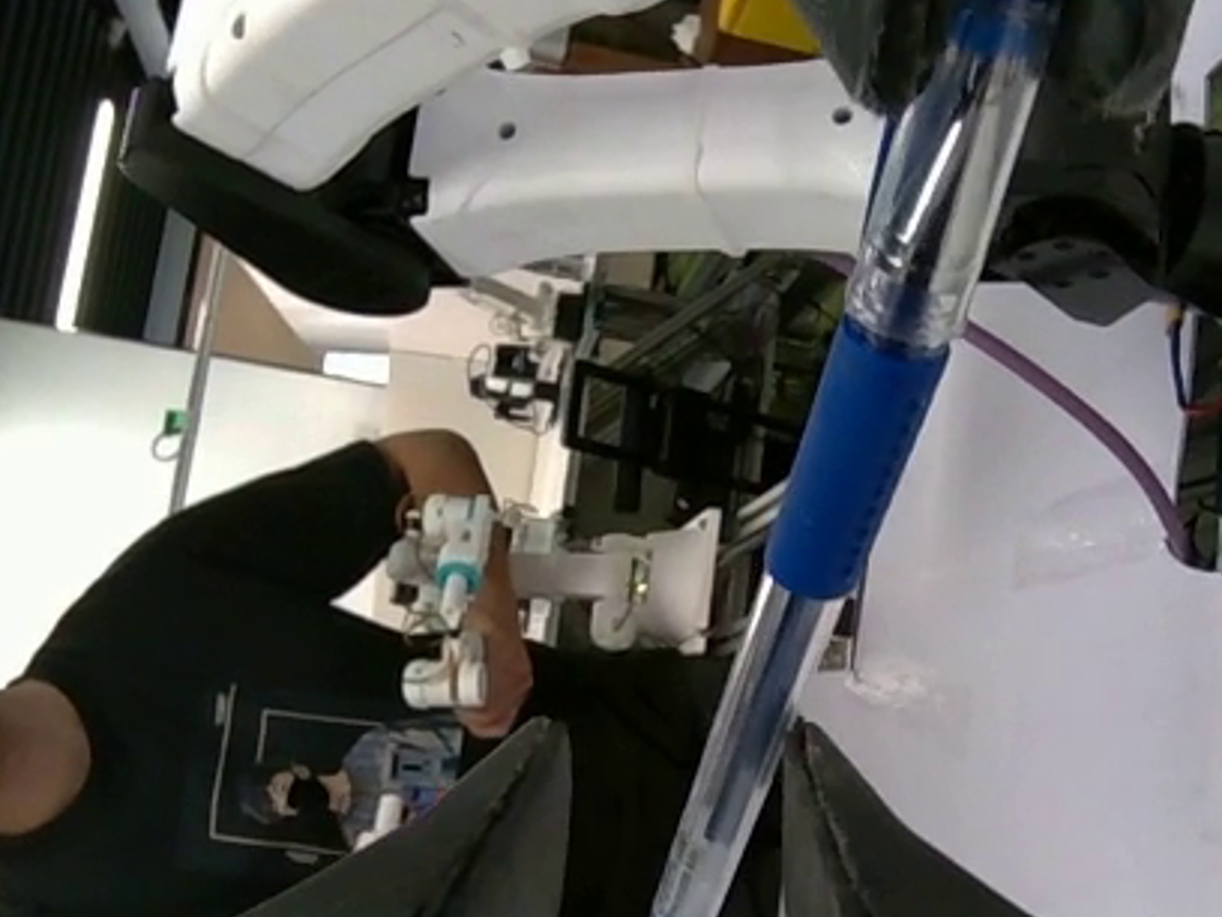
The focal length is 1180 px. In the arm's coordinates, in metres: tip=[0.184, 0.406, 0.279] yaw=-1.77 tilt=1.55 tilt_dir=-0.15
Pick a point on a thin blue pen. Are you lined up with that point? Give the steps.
Thin blue pen: pixel (882, 388)
Going straight down, the gripper lands at: (726, 746)
Error right in the picture ~ 0.060 m
Error up in the picture ~ 0.004 m
Picture right, in the arm's axes = (cos(yaw), sin(yaw)) = (cos(-1.77), sin(-1.77)) = (-0.198, -0.980)
Picture up, in the arm's axes = (-sin(yaw), cos(yaw)) = (0.980, -0.198)
Move = error right * picture right + error up * picture up = 0.060 * (-0.198, -0.980) + 0.004 * (0.980, -0.198) = (-0.008, -0.060) m
New position = tip + move = (0.184, 0.406) + (-0.008, -0.060) = (0.176, 0.346) m
Length of the move = sqrt((-0.008)**2 + (-0.060)**2) = 0.061 m
Lined up (within 0.02 m)? 0.061 >= 0.02, so no
